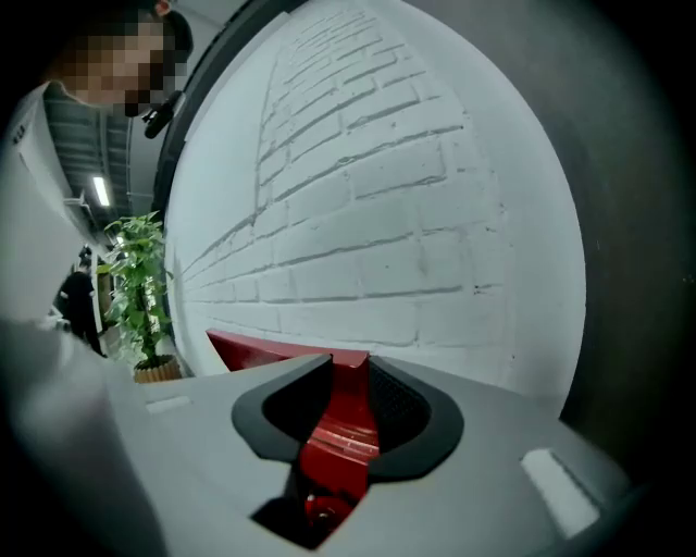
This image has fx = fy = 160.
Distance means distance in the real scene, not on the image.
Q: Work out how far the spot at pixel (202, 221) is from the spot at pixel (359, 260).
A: approximately 702 millimetres
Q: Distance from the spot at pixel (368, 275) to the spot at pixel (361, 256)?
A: approximately 26 millimetres
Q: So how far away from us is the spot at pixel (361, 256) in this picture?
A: approximately 204 millimetres
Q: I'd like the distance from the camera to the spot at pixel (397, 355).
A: approximately 188 millimetres
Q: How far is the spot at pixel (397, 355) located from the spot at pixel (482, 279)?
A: approximately 130 millimetres
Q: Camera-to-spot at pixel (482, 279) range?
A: approximately 140 millimetres
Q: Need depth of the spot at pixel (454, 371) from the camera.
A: approximately 155 millimetres
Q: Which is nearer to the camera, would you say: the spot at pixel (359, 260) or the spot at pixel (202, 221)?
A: the spot at pixel (359, 260)
